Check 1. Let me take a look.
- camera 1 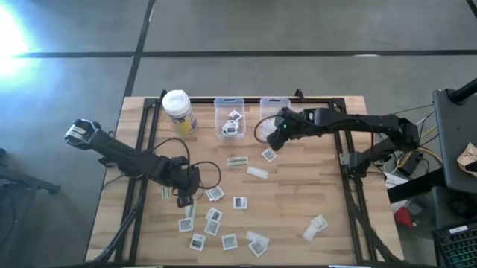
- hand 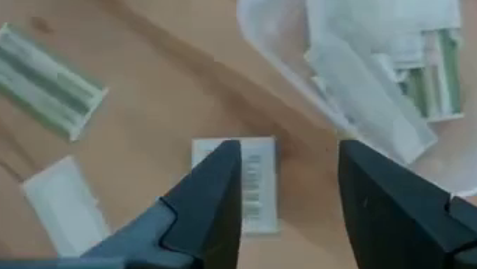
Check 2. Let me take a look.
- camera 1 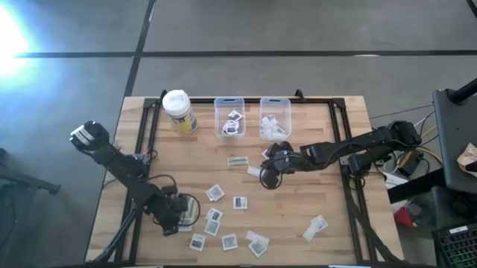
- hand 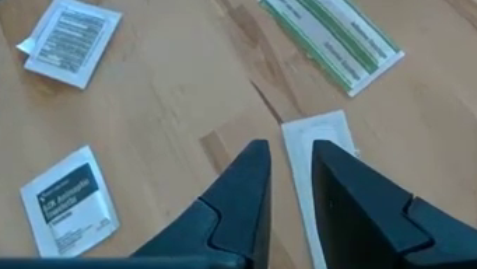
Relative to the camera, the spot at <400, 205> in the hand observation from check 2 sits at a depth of seventy-four millimetres.
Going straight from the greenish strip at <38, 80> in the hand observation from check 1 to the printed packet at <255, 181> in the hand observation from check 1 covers one hundred fifty-six millimetres.
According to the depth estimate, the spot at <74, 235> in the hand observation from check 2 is two hundred sixty-five millimetres from the camera.
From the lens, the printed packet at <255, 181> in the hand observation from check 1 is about two hundred seventy-nine millimetres away.
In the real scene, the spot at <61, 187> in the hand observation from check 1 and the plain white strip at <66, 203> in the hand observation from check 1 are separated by eleven millimetres, point to point.
